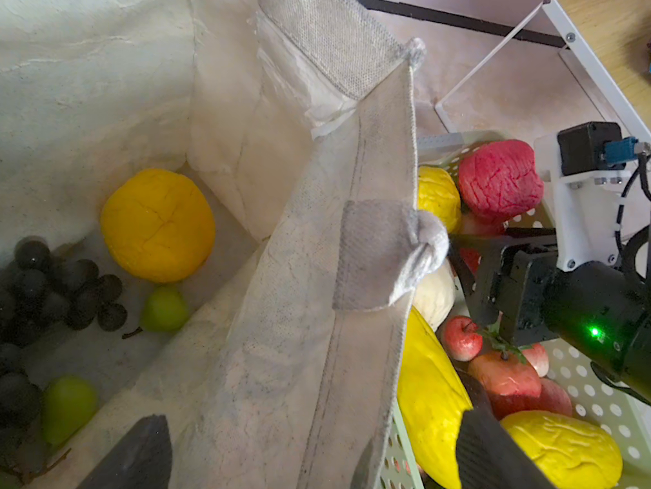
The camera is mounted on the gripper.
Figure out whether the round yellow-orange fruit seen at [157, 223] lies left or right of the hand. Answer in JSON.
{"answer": "left"}
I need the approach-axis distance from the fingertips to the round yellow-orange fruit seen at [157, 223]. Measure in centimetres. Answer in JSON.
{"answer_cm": 17.8}
